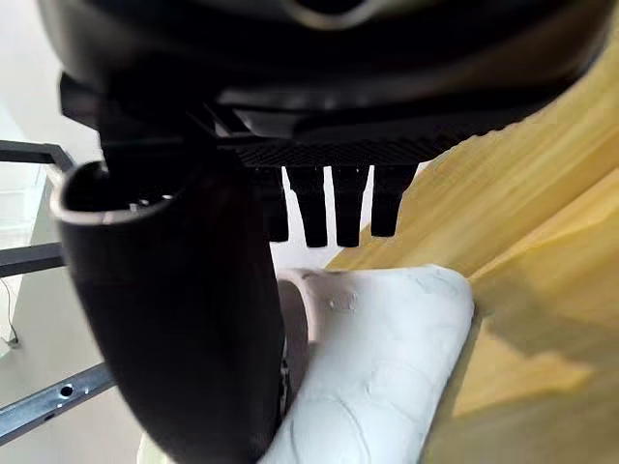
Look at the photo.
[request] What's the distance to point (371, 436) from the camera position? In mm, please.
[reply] 83 mm
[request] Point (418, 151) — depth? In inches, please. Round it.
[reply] 3 in
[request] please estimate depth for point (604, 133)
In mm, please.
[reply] 112 mm
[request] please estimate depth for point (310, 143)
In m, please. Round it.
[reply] 0.06 m
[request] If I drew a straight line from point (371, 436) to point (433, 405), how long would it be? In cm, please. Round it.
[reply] 3 cm
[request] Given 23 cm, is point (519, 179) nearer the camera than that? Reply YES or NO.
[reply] YES
